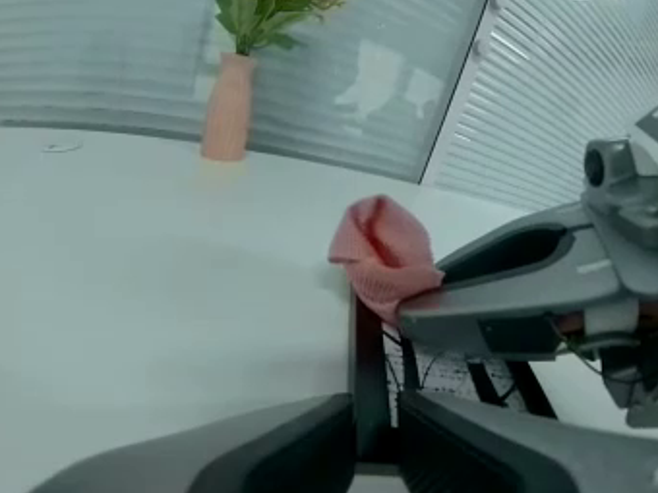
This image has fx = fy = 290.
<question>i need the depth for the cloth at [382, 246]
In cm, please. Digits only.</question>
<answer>14.7</answer>
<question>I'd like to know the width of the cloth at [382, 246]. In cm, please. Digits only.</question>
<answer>5.7</answer>
